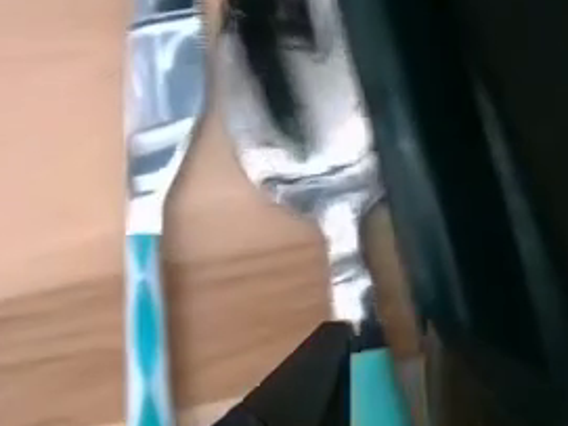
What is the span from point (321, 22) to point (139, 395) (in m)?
0.091

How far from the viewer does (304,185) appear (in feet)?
0.482

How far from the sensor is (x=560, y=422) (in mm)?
68

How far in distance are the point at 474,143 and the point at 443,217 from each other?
19mm

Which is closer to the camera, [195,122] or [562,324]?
[562,324]

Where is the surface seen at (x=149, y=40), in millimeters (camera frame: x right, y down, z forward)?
(-31, -40, 163)

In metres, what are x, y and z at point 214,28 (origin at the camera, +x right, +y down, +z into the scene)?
(-0.016, -0.042, 0.159)

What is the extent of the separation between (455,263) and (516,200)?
21 millimetres

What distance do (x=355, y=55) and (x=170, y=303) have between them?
0.225 feet

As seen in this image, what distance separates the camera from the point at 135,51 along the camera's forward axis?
0.164 m

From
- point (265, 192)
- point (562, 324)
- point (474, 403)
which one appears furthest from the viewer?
point (265, 192)

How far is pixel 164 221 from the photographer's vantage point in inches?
6.25

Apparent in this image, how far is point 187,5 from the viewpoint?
0.162 metres

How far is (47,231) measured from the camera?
0.166 meters

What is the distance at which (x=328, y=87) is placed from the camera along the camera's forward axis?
0.145m

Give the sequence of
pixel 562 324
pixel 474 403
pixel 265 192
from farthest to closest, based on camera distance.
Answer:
pixel 265 192, pixel 562 324, pixel 474 403

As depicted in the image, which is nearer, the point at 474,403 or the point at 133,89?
the point at 474,403

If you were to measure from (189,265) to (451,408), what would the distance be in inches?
3.26

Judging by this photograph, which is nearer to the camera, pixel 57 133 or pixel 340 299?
pixel 340 299

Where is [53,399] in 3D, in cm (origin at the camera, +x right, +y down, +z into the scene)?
(-5.4, 4.4, 16.2)

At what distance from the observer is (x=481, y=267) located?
0.129m

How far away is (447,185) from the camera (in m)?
0.131
